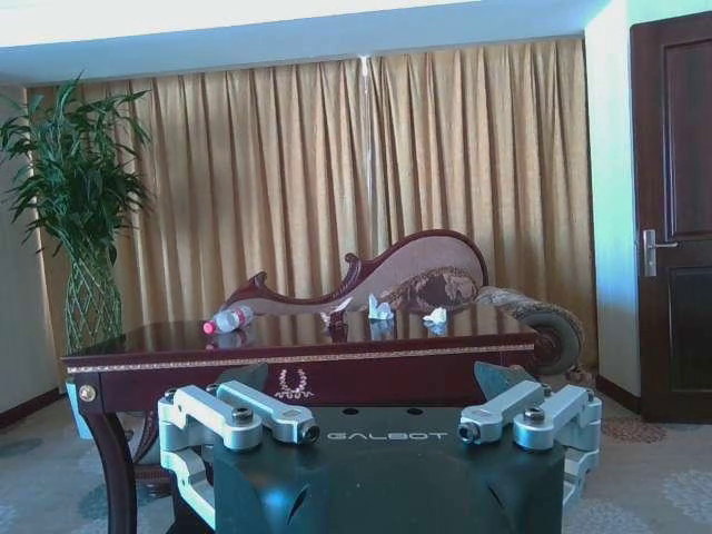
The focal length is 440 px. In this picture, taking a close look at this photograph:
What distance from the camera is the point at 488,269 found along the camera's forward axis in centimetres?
317.8

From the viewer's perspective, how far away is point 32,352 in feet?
10.31

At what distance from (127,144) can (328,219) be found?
5.283ft

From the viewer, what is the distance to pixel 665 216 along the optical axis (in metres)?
2.17

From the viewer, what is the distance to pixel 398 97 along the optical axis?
3.15 meters

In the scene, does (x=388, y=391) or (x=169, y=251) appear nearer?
(x=388, y=391)

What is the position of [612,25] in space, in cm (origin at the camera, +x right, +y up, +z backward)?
(143.6, 135.0, -237.9)

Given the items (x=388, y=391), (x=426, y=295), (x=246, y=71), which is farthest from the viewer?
(x=246, y=71)

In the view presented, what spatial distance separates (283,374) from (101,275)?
2.05m

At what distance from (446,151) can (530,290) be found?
117.7cm

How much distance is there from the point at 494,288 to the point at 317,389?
1.64 meters

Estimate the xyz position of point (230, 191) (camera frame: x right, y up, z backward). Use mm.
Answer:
(-895, 578, -3225)

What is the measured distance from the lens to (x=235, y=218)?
127.53 inches

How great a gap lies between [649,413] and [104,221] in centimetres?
321.8

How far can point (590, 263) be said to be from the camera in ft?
10.25

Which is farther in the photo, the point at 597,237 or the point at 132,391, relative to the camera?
the point at 597,237

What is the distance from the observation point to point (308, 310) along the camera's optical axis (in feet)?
8.59

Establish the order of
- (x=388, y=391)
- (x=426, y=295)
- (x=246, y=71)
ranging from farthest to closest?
1. (x=246, y=71)
2. (x=426, y=295)
3. (x=388, y=391)

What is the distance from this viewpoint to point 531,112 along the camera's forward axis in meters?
3.11

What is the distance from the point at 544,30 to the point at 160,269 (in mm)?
3119

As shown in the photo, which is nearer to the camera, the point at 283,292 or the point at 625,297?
the point at 625,297

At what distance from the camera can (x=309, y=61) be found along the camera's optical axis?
10.224 feet

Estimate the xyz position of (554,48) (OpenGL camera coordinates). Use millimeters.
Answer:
(1449, 1584, -3086)
